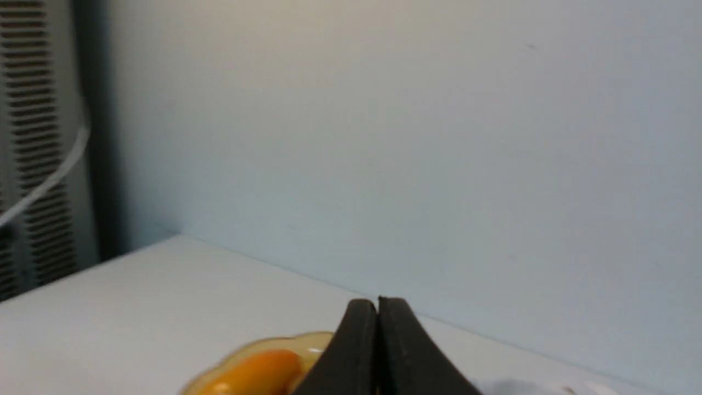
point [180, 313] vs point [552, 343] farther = point [180, 313]
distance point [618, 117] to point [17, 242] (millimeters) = 910
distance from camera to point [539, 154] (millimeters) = 553
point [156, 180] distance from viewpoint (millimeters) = 937
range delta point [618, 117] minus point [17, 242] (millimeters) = -341
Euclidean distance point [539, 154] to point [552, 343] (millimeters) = 494
